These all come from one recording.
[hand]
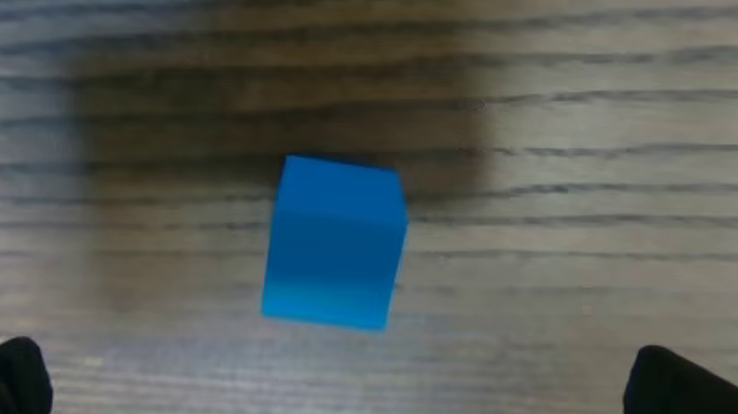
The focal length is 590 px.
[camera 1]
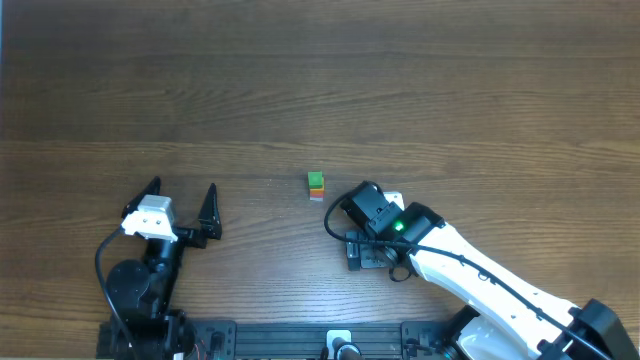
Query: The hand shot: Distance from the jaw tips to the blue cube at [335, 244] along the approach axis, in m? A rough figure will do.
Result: approximately 0.02 m
